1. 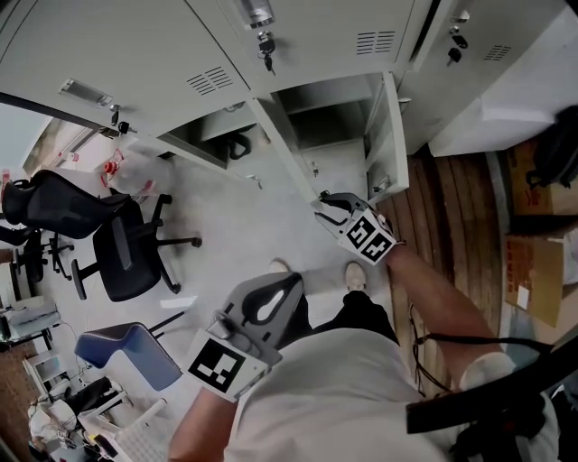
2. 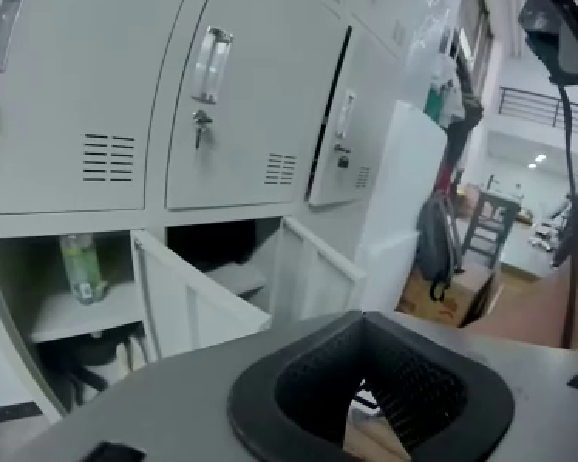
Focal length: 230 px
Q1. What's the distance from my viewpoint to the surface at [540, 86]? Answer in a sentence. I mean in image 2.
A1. The surface at [540, 86] appears at a camera distance of 274 centimeters.

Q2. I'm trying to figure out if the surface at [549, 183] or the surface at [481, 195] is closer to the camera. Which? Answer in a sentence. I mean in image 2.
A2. Depth-wise, of the surface at [549, 183] and the surface at [481, 195], the nearer is the surface at [481, 195].

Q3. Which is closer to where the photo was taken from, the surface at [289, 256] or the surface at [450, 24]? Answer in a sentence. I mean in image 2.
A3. Comparing the surface at [289, 256] with the surface at [450, 24], the nearer to the camera is the surface at [289, 256].

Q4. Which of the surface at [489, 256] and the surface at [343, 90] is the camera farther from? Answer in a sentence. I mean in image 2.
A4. Depth comparison of the surface at [489, 256] and the surface at [343, 90]: the farther is the surface at [489, 256].

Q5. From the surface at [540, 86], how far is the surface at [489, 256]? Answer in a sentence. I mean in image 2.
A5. Between the surface at [540, 86] and the surface at [489, 256], the distance is 542 centimeters.

